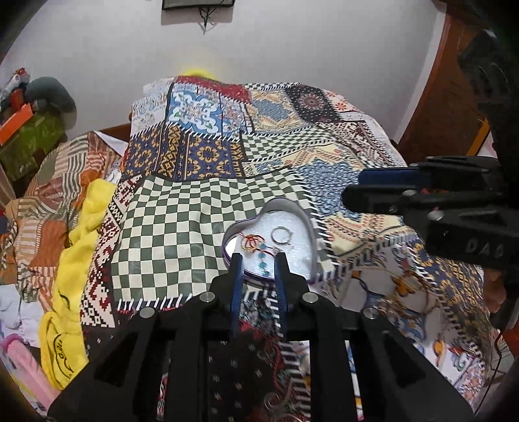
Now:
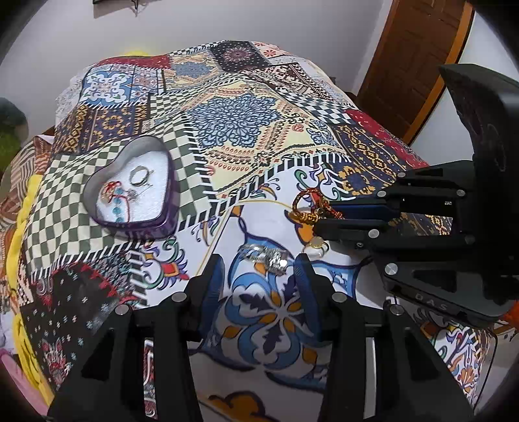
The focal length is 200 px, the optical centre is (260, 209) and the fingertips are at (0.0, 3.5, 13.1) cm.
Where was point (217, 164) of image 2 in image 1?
[335, 232]
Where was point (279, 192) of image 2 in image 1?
[386, 263]
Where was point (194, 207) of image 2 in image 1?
[321, 267]
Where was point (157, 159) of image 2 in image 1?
[294, 222]
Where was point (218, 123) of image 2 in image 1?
[329, 192]
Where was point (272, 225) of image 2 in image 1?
[384, 286]
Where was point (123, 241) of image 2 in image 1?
[257, 288]
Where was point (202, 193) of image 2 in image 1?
[326, 256]
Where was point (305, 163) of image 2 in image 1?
[397, 242]
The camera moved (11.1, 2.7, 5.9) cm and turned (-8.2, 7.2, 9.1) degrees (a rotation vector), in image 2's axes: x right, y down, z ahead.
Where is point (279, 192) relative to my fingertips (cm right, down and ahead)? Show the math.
In image 1: (386, 263)
Lens distortion: too large to triangulate
Depth by eye ≈ 15.2 cm
Right of the camera = (x - centre x) × depth / focal length = (279 - 260) × 15.2 / 200 = 1.4 cm
Down from the camera = (y - centre y) × depth / focal length = (192 - 209) × 15.2 / 200 = -1.3 cm
From the fingertips = (right, down, depth) - fingertips = (1.4, -1.3, 15.2) - (0.0, 3.5, 13.1) = (1.4, -4.8, 2.1) cm
Would closing now pinch that exact spot? no
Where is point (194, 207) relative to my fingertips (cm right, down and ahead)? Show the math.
In image 1: (321, 267)
Lens distortion: too large to triangulate
Depth by eye ≈ 17.5 cm
Right of the camera ≈ -6.0 cm
Down from the camera ≈ -0.1 cm
From the fingertips = (right, down, depth) - fingertips = (-6.0, -0.1, 17.5) - (0.0, 3.5, 13.1) = (-6.0, -3.6, 4.4) cm
Would closing now pinch that exact spot? no
